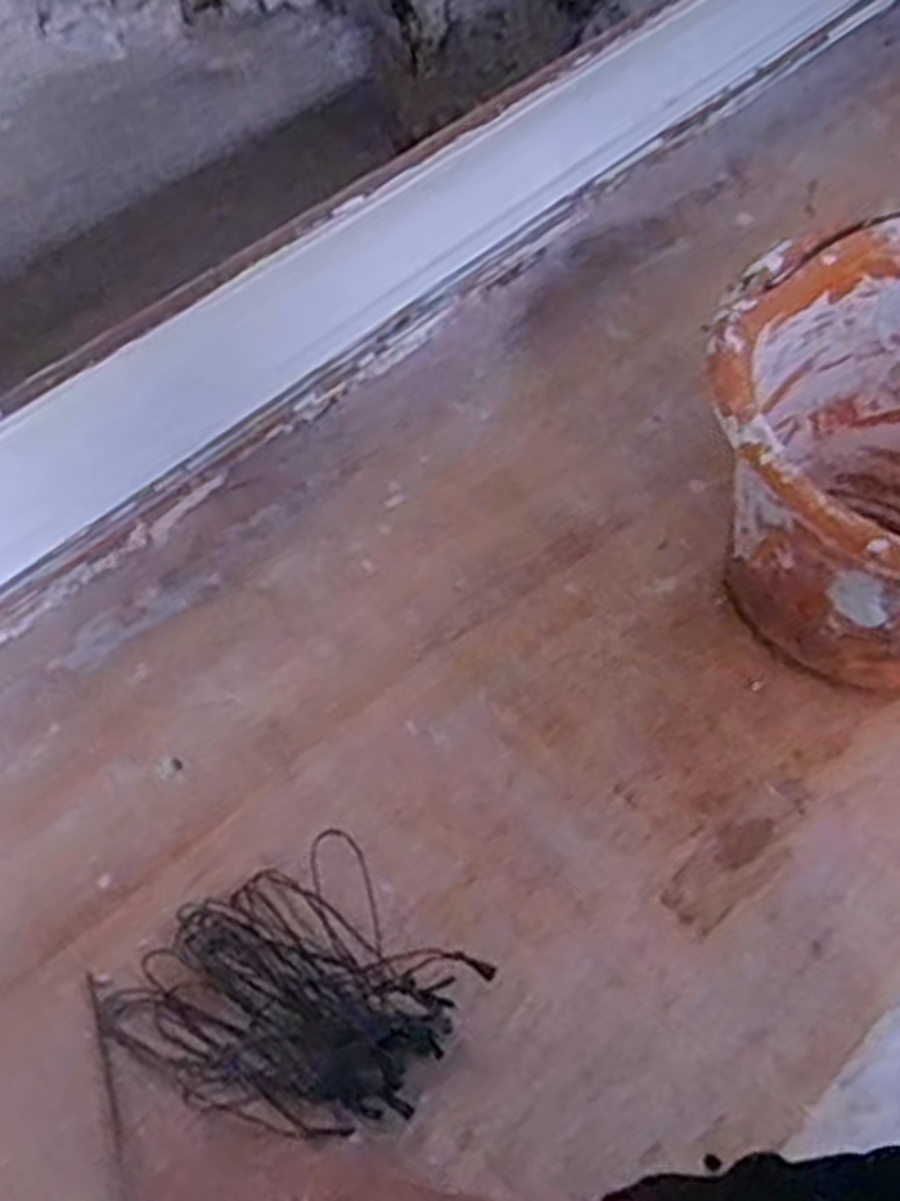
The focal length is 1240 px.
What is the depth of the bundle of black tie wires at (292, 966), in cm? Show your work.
Edges: (179, 907), (412, 1117)
Real size: about 14.6 cm
Size in pixels = sqrt((412 - 179)^2 + (1117 - 907)^2) = 314 px
Depth = focal length * real size / size in pixels = 1240 * 14.6 / 314 = 57.7 cm
